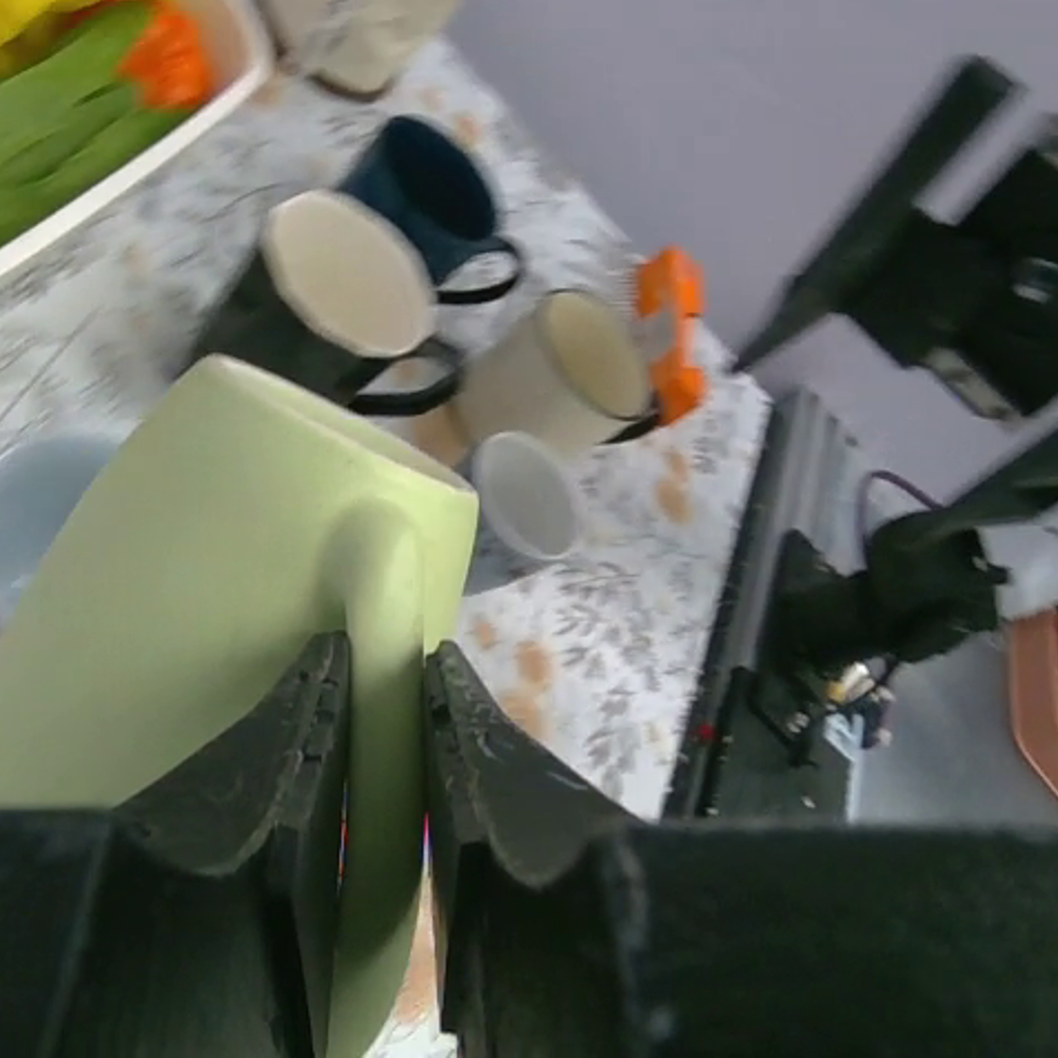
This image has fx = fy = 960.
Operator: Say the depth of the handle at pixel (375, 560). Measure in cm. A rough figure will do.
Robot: Approx. 15 centimetres.
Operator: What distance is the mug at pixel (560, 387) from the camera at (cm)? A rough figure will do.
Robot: Approx. 53 centimetres.
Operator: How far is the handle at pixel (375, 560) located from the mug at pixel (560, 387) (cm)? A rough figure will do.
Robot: Approx. 40 centimetres.
